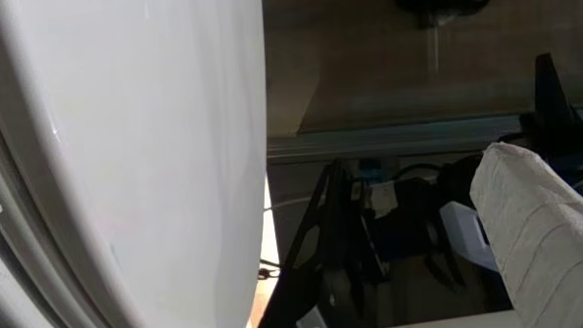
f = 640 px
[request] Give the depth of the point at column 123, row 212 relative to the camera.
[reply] It's roughly 0.232 meters from the lens.
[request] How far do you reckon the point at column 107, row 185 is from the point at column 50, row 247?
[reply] ~0.029 meters
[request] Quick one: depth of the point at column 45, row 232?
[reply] The depth is 0.203 meters.
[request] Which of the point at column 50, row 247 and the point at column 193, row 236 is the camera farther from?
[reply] The point at column 193, row 236 is deeper.
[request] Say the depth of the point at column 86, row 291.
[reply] The point at column 86, row 291 sits about 0.224 meters away.
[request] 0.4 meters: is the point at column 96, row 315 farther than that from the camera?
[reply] No.
